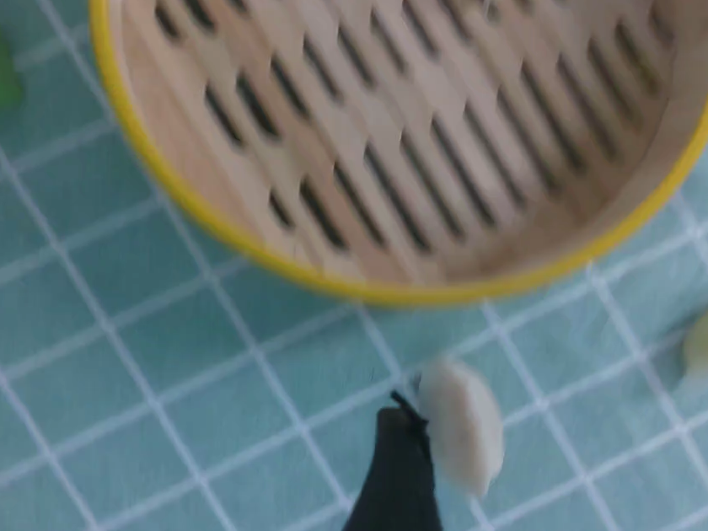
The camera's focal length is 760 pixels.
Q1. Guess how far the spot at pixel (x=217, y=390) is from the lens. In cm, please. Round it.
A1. 32 centimetres

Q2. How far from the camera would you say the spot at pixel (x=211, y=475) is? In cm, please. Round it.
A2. 32 centimetres

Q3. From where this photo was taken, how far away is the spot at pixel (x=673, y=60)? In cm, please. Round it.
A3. 30 centimetres

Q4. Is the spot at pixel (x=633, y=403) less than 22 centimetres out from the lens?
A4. No

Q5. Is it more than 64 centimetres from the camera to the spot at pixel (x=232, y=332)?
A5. No

